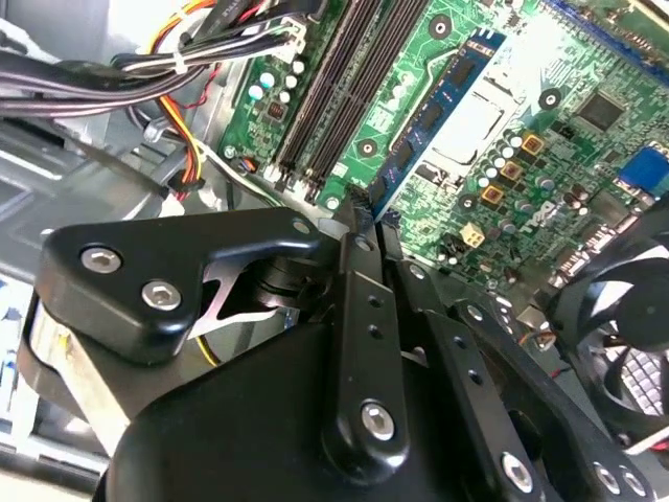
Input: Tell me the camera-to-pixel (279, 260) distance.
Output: About 10.8cm.
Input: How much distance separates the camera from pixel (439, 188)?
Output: That's 26.3cm.
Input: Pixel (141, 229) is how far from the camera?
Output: 8.4cm or so.
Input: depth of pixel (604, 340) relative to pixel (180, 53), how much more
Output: Pixel (604, 340) is 4.9cm farther back.
